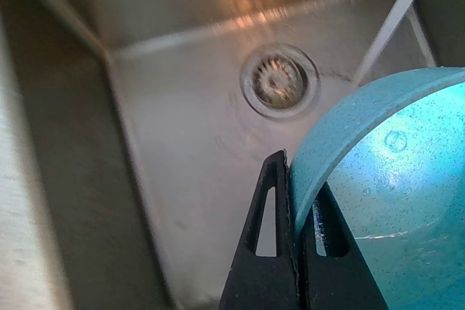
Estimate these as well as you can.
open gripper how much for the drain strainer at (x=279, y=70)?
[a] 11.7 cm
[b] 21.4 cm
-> a
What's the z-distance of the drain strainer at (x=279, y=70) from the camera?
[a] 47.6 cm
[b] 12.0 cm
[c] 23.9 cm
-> a
